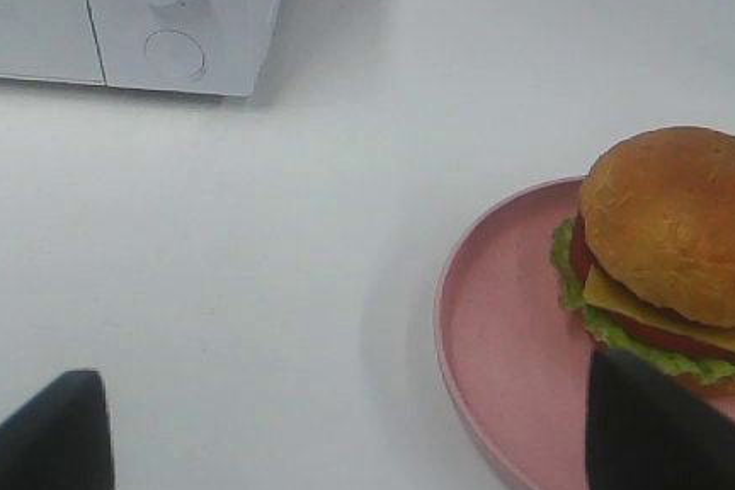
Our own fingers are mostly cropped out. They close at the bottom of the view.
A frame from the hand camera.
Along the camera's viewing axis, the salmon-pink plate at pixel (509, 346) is 41.7 cm out.
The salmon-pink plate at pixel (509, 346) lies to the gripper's right.
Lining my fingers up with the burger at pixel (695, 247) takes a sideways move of 14.8 cm right.
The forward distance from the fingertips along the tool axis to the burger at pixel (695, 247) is 22.6 cm.
